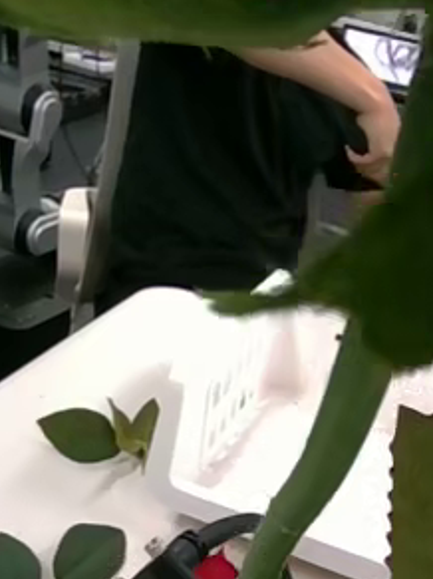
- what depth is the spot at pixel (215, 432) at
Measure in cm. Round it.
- 65 cm
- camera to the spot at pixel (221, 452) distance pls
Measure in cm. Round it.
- 66 cm
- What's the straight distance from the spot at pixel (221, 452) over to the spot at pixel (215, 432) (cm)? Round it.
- 2 cm
